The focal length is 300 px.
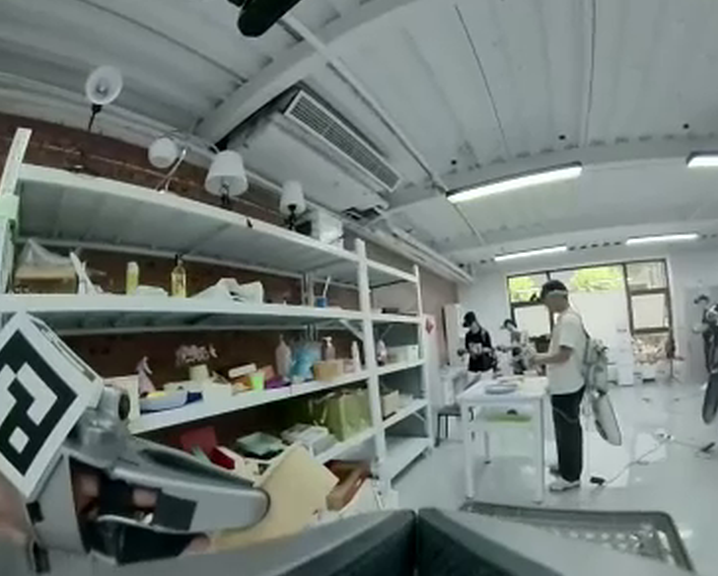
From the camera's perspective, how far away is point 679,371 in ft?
11.683

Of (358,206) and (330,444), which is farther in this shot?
(358,206)

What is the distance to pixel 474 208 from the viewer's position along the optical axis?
3.890m

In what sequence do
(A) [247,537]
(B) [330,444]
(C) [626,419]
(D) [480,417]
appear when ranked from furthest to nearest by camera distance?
1. (C) [626,419]
2. (D) [480,417]
3. (B) [330,444]
4. (A) [247,537]

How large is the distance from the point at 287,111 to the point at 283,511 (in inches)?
81.14

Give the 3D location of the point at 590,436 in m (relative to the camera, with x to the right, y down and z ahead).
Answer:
(2.458, 1.489, 2.302)

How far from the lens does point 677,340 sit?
3.696 meters

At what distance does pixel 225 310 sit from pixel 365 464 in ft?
5.225

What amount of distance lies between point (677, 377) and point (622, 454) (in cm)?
406.0

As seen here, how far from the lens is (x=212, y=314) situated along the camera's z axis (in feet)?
4.729

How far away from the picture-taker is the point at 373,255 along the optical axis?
3943 millimetres

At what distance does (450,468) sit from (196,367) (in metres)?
2.266

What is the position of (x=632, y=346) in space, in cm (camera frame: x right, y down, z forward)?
(518.3, 84.1, 421.9)

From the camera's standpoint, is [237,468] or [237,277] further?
[237,277]

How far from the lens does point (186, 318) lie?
1517 mm

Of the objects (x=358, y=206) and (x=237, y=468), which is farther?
(x=358, y=206)

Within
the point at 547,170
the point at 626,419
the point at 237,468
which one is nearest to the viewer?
the point at 237,468

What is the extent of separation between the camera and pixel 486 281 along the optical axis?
5819mm

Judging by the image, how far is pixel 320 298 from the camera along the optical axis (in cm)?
189.2

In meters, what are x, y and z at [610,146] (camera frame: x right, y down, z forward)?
(2.241, -1.483, 2.204)

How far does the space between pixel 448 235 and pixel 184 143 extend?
401.8cm

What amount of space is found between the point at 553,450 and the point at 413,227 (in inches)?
139.05

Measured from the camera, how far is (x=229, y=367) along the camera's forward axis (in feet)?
6.210
